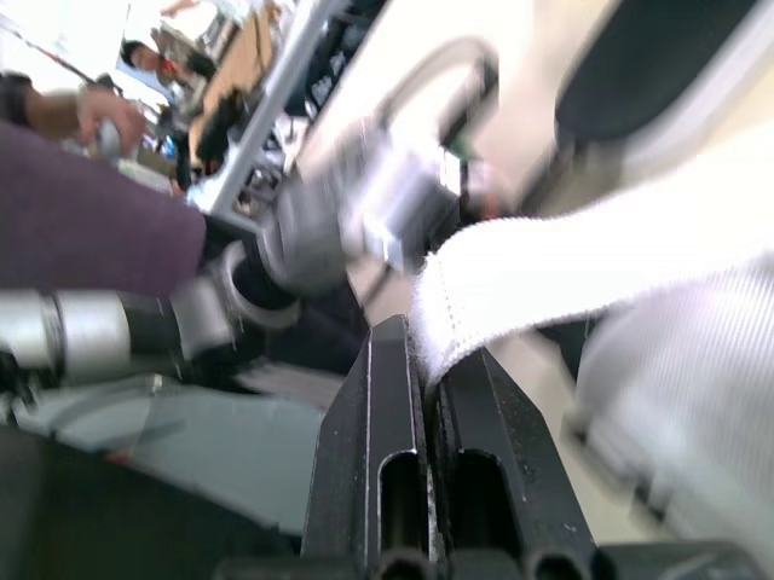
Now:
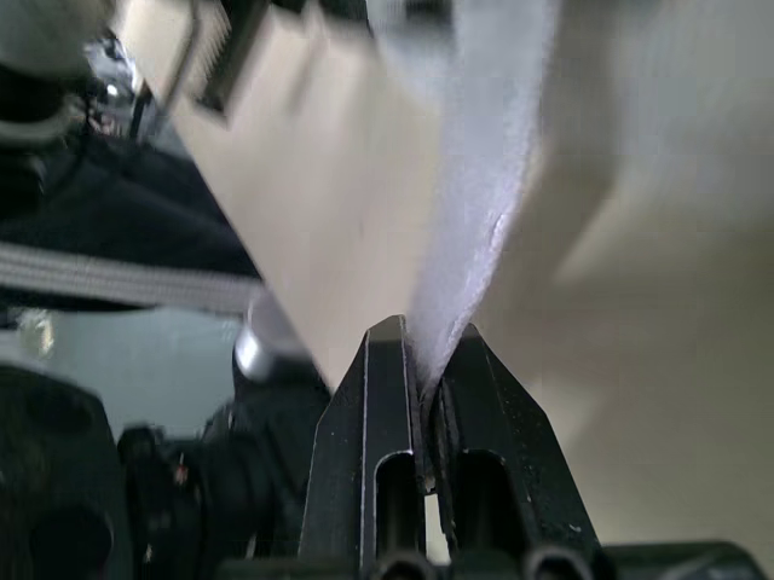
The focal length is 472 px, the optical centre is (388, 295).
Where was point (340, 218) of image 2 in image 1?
hidden
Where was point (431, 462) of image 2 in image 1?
on the gripper
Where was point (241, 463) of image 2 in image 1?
out of view
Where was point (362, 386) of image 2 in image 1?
on the gripper
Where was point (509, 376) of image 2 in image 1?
on the gripper
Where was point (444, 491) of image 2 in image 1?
on the gripper
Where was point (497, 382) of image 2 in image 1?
on the gripper
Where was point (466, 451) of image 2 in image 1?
on the gripper
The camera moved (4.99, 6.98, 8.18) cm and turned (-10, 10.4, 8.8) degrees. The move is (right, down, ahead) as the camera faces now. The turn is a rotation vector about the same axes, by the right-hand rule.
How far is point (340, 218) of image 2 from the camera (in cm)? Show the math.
Match in image 1: hidden, so can't triangulate
Depth by eye ≈ 17.3 cm
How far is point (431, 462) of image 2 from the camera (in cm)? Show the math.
Match in image 1: it moves with the camera, so can't triangulate
Depth by eye ≈ 7.3 cm
